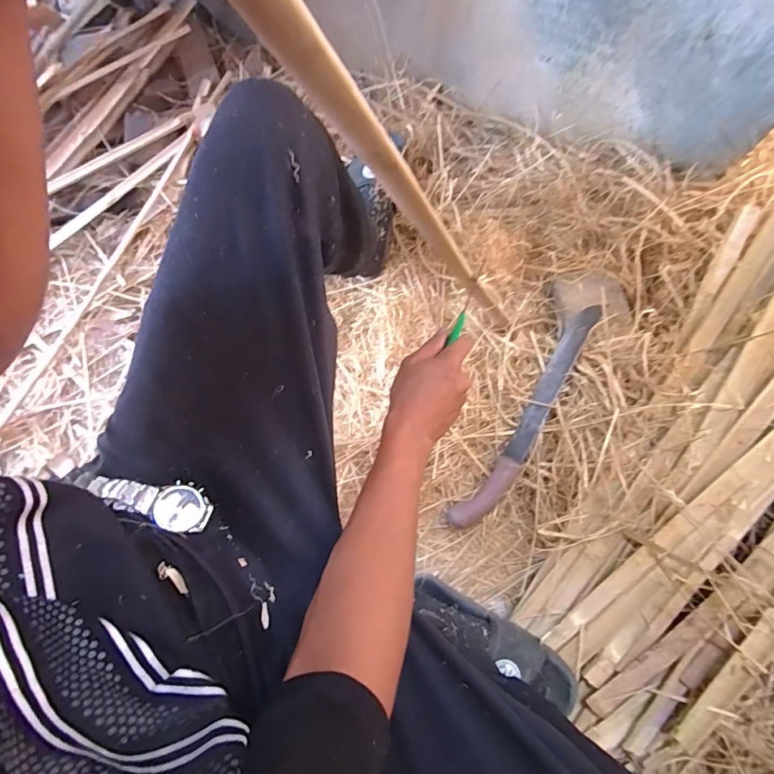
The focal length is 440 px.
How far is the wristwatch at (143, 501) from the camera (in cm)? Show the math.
Edges: (85, 488), (209, 500)
Real size ≈ 10.1 cm
Size in pixels = √((209 - 85)² + (500 - 488)²) = 125 px
Distance from the camera = focal length · real size / size in pixels = 440 · 10.1 / 125 = 35.6 cm
